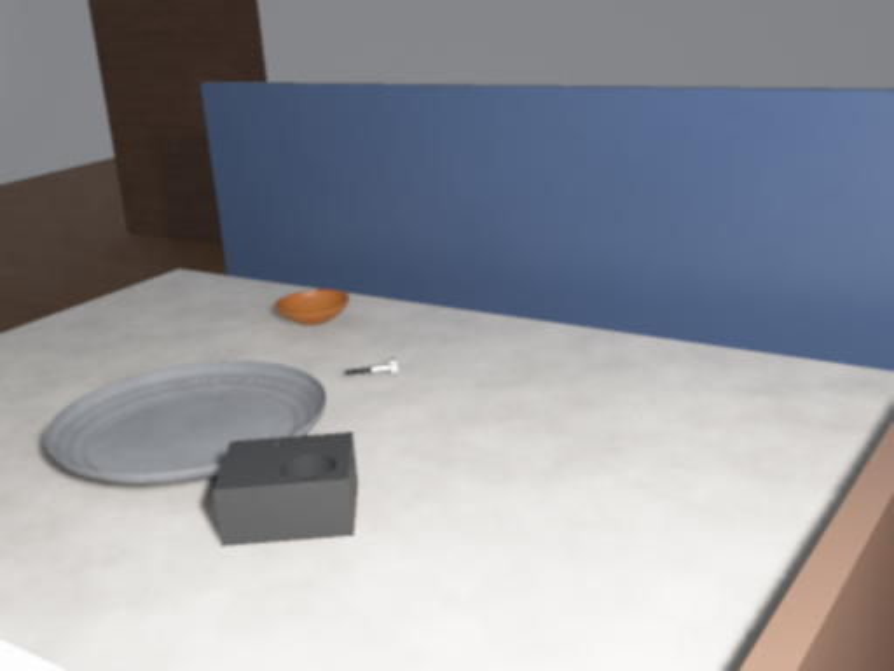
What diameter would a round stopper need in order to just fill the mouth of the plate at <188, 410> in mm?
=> Approximately 248 mm
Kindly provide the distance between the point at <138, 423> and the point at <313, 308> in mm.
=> Approximately 337 mm
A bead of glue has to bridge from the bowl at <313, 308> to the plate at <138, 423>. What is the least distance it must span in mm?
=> Approximately 156 mm
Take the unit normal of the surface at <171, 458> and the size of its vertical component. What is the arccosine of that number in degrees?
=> Approximately 0°
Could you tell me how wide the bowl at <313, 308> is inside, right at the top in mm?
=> Approximately 80 mm
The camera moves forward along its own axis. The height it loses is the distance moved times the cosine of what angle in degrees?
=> Approximately 70°
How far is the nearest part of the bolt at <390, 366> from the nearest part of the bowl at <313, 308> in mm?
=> Approximately 161 mm
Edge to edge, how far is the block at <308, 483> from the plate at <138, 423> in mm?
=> Approximately 6 mm
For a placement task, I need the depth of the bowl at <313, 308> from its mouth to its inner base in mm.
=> Approximately 23 mm
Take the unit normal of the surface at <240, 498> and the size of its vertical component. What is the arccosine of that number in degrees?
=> Approximately 89°
